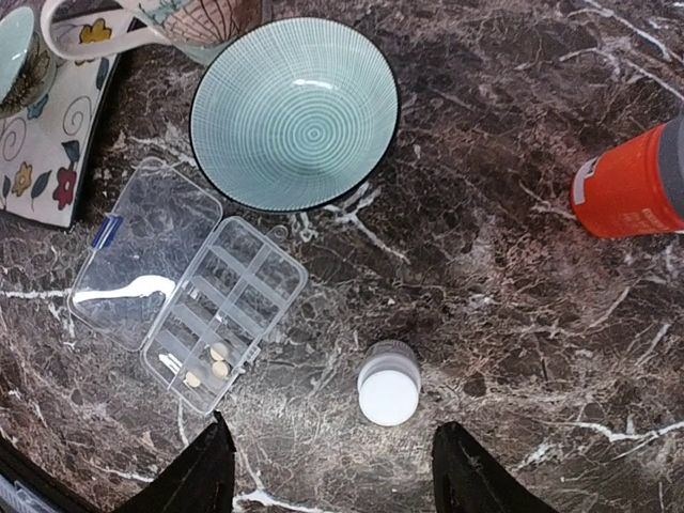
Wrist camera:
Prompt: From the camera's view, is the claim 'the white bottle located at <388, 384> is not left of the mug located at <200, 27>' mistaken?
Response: no

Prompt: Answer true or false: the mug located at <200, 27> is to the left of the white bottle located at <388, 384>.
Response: true

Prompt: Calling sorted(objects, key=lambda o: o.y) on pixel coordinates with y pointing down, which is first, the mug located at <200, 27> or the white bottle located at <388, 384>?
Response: the mug

